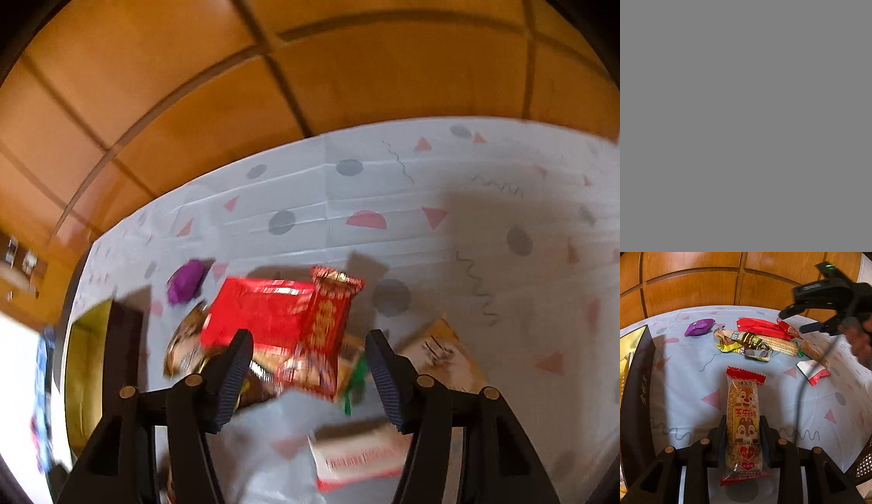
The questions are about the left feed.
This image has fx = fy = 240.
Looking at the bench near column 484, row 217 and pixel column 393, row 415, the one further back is the bench near column 484, row 217.
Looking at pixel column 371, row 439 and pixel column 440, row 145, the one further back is pixel column 440, row 145.
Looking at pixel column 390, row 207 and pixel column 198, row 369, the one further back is pixel column 390, row 207.
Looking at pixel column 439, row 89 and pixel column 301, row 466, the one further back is pixel column 439, row 89.
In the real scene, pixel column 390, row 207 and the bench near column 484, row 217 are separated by 0.09 m, point to point.
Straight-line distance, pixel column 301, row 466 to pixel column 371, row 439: 0.06 m.
